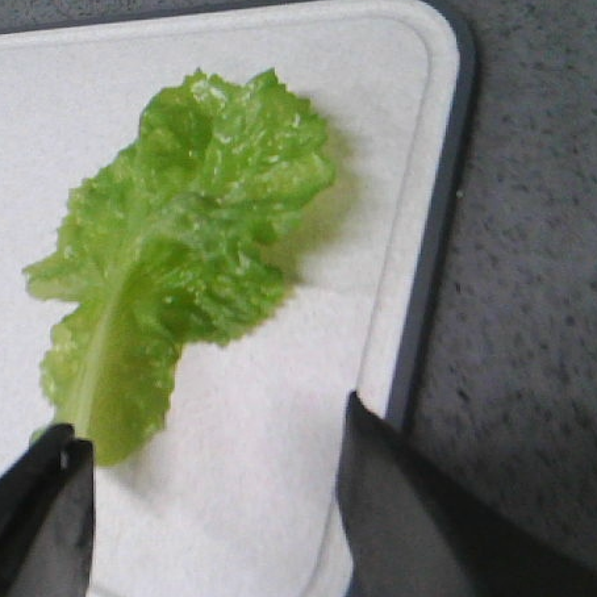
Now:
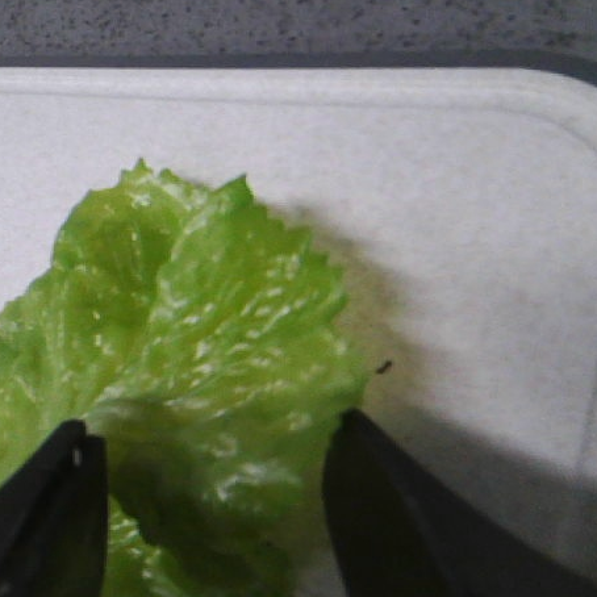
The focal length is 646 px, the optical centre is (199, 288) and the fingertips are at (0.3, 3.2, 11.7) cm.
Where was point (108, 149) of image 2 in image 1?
[135, 69]
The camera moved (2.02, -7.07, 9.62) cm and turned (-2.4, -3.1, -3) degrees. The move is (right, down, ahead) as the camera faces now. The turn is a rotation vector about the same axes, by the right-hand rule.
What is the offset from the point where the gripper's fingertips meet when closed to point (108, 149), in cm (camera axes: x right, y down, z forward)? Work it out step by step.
Match in image 1: (135, 69)
Lens distortion: small
Without the rotation = (135, 69) rotated by (2.4, 3.1, 3) degrees = (182, 37)
Shift in y = 37 − 149 = -112 px
Pixels from centre = 37 − 288 = -251 px
Depth = (focal length × move down − pixels from centre × move ahead) / shift = (646 × (-7.07) − (-251) × 9.62) / (-112) = (-4567.22 − (-2414.62)) / (-112) = -2152.6 / (-112) = 19.2 cm
Right of the camera = (x − centre x) × depth / focal length = (108 − 199) × 19.2 / 646 = -2.7 cm
Down from the camera = (y − centre y) × depth / focal length = (149 − 288) × 19.2 / 646 = -4.1 cm
Offset = (right, down, depth) − fingertips = (-2.7, -4.1, 19.2) − (0.3, 3.2, 11.7) = (-3.0, -7.3, 7.5) cm
Between the fingers? no
